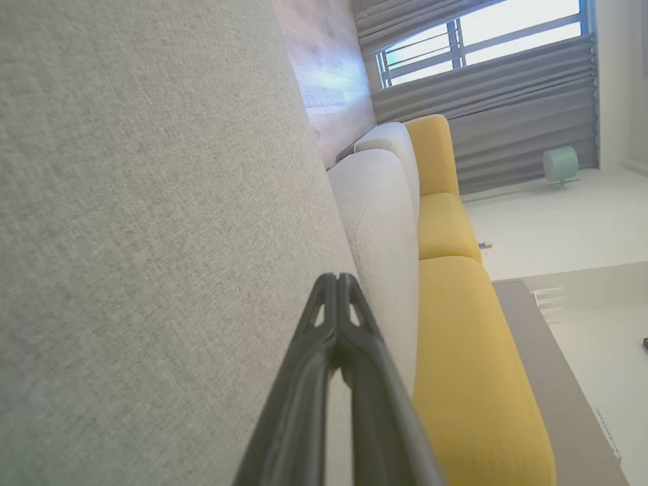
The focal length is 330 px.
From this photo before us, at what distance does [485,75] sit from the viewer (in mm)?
3141

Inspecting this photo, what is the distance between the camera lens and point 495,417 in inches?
31.10

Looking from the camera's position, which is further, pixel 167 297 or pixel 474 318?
pixel 474 318

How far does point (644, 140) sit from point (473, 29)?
1.863 m

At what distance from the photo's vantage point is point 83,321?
0.374 feet

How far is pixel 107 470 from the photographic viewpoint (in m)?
0.111

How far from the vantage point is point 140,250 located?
0.139m

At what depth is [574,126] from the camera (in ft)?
10.201

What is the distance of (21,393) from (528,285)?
2.164 meters

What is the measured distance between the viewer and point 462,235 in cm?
185.8

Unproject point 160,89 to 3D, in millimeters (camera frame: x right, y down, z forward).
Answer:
(-81, -76, 166)

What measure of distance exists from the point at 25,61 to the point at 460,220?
2.204 meters

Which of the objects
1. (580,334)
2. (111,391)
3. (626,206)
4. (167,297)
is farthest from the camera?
(626,206)

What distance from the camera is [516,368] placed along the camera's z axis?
3.121 feet

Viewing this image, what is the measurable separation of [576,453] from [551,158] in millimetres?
2670

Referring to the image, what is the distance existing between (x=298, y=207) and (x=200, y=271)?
133 millimetres

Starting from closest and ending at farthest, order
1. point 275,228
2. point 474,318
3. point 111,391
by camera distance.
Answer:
1. point 111,391
2. point 275,228
3. point 474,318

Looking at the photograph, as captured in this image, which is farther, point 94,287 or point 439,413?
point 439,413

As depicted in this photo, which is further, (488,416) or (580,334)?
(580,334)

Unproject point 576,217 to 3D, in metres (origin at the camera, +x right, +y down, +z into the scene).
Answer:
(1.868, -0.195, 2.349)

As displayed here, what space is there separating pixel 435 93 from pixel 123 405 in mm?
3741

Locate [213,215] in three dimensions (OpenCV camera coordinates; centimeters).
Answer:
(-6.0, -1.5, 18.2)

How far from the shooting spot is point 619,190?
2.542 metres
